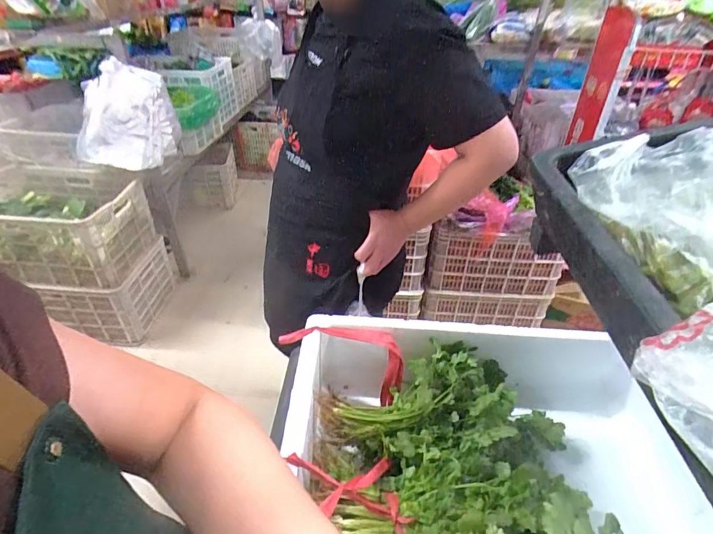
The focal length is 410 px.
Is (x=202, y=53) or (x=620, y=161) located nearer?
(x=620, y=161)

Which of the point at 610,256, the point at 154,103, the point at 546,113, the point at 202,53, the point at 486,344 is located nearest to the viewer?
the point at 610,256

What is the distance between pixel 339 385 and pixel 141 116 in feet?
4.348

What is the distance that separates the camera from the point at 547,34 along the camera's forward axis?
4.724 ft

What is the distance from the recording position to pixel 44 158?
5.483 ft

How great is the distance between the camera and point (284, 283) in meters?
0.947

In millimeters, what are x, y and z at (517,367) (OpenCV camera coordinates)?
(287, 181, 738)

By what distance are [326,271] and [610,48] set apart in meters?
1.128

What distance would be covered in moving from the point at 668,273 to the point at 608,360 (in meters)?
0.455

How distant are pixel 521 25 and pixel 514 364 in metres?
1.267

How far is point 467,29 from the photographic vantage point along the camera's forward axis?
4.625ft

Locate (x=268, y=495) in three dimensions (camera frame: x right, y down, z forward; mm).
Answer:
(-59, 152, 274)

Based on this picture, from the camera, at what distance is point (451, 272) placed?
1.598 m

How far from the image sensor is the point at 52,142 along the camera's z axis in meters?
1.652

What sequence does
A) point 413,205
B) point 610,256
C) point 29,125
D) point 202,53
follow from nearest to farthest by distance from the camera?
point 610,256
point 413,205
point 29,125
point 202,53

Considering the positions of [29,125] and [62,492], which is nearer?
[62,492]

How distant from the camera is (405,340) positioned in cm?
71.8

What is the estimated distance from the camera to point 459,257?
1553 millimetres

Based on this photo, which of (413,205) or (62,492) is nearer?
(62,492)

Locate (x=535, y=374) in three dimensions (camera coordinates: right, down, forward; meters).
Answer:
(0.329, 0.197, 0.756)

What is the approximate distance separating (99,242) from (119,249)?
10.7 cm

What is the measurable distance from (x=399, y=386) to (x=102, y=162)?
153.2 cm

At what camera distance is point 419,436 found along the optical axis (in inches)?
23.71
